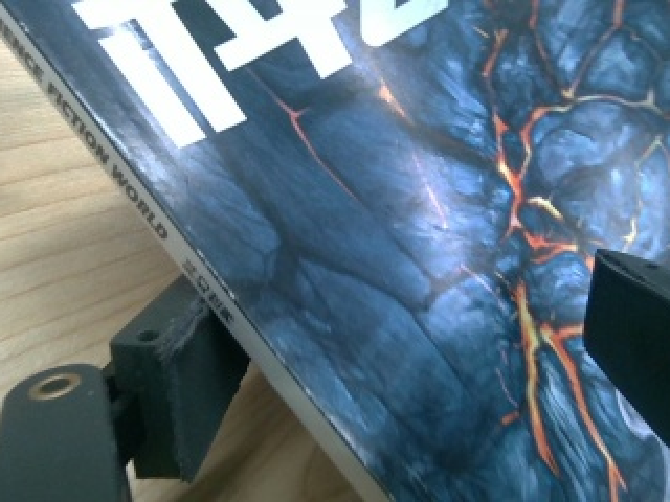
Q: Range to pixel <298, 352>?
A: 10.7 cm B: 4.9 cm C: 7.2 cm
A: C
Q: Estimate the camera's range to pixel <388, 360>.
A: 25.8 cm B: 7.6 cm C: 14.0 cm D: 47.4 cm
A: B
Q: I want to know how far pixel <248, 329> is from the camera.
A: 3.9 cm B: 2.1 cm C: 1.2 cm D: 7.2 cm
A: D
